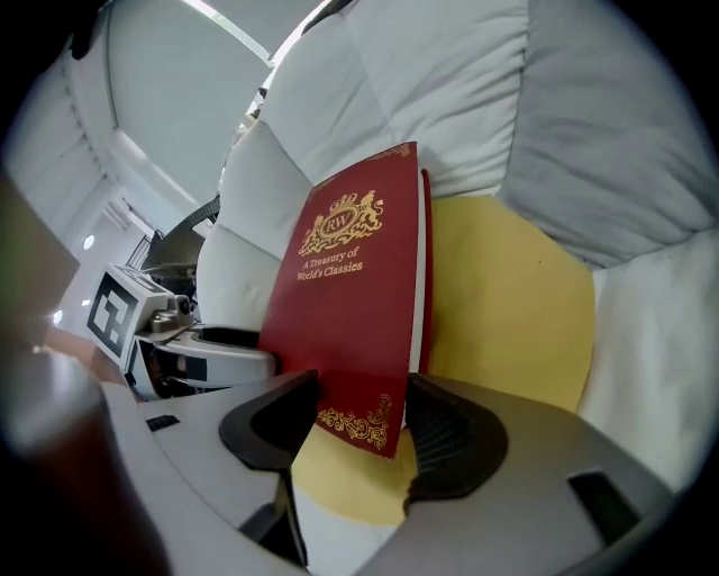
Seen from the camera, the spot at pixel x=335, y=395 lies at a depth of 10 cm.
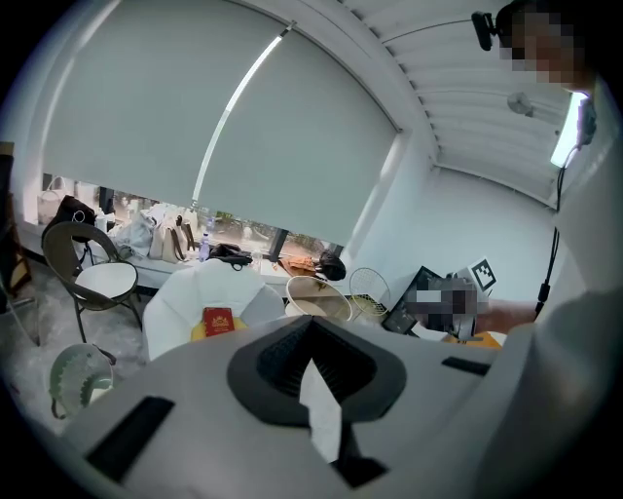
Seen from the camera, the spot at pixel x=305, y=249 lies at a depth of 199 cm.
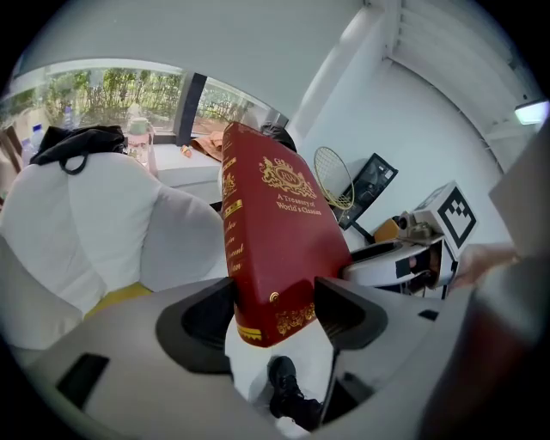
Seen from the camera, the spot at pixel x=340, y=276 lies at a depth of 12 cm.
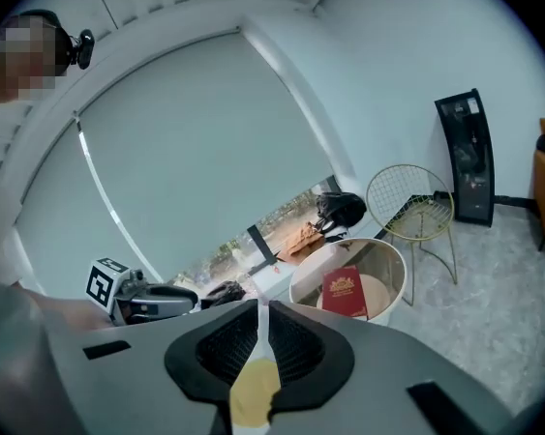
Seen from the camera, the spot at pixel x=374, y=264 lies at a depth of 82 cm.
